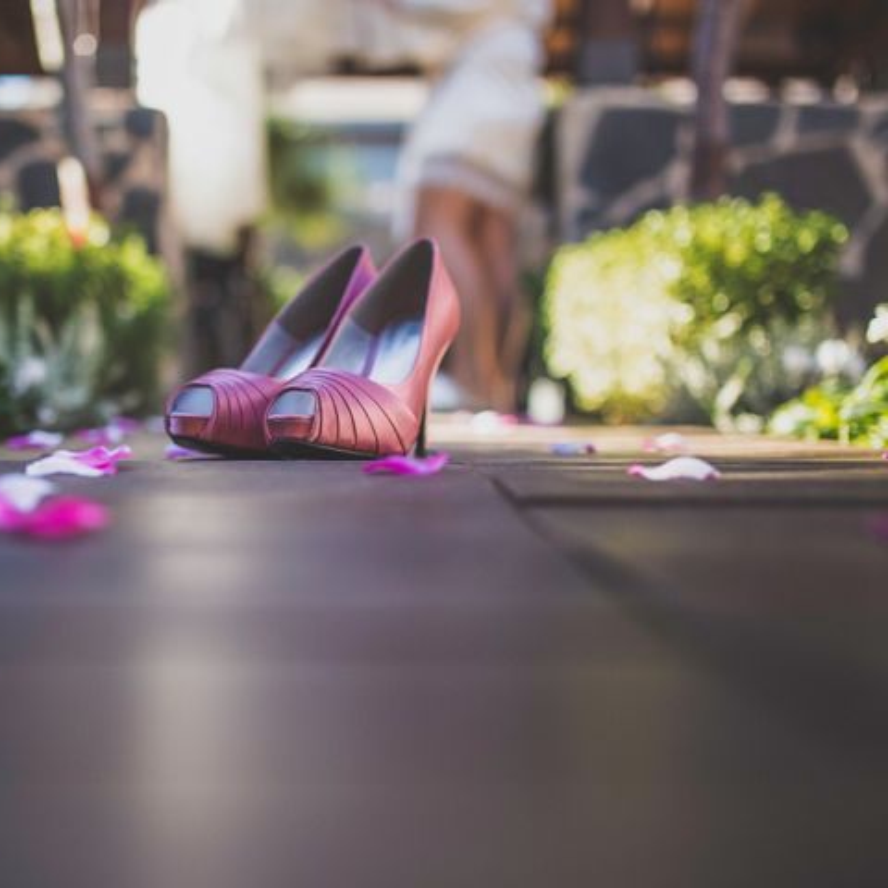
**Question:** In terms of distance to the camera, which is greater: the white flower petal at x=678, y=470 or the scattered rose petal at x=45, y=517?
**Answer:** white flower petal

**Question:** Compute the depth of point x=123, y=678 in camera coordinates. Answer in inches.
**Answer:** 26.9

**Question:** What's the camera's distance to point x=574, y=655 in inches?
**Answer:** 27.3

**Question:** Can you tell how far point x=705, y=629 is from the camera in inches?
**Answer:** 27.6

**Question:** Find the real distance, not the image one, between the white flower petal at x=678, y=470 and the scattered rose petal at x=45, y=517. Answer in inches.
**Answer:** 15.7

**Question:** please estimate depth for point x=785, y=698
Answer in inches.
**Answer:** 26.3

